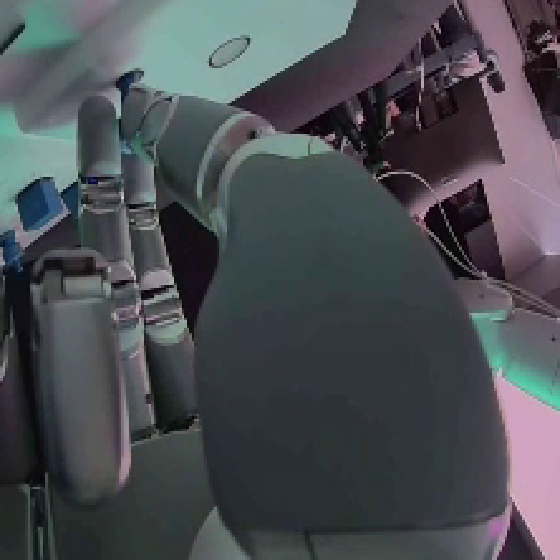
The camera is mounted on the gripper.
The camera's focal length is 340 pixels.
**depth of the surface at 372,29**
Around 26.2 cm

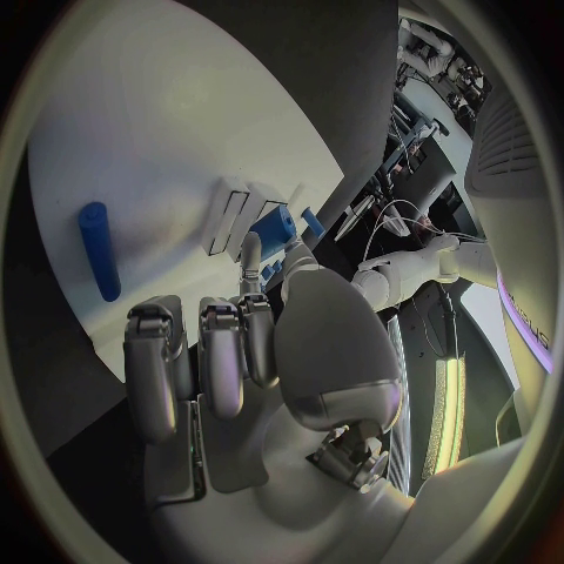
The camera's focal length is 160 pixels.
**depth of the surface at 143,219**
Around 7.3 cm

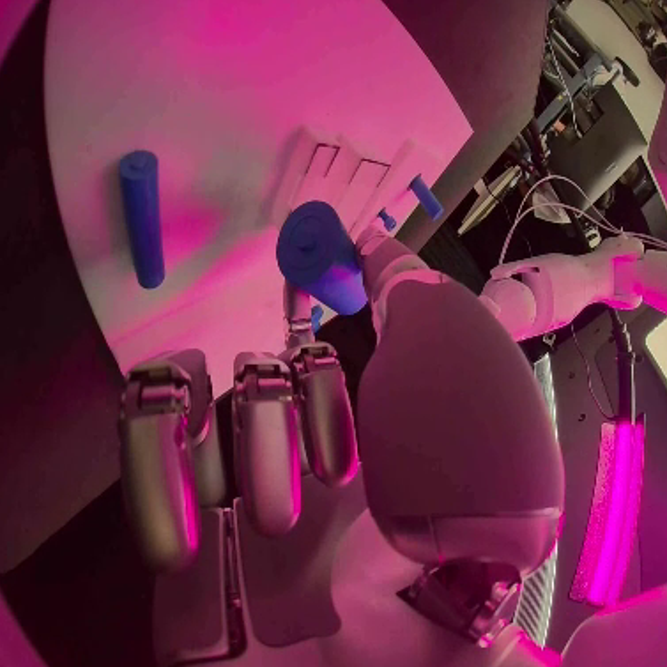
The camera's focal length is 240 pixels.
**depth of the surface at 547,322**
Around 31.8 cm

